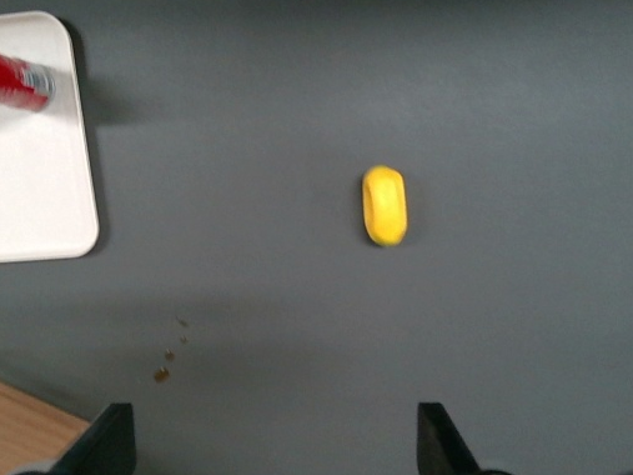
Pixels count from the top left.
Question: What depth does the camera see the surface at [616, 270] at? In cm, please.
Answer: Roughly 54cm.

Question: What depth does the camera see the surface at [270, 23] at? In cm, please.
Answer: Roughly 51cm.

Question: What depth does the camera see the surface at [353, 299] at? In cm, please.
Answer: Roughly 55cm.

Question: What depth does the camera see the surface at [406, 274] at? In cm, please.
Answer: Roughly 55cm.

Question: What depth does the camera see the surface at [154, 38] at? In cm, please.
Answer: Roughly 51cm.

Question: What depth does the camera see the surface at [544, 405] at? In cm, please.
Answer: Roughly 57cm.

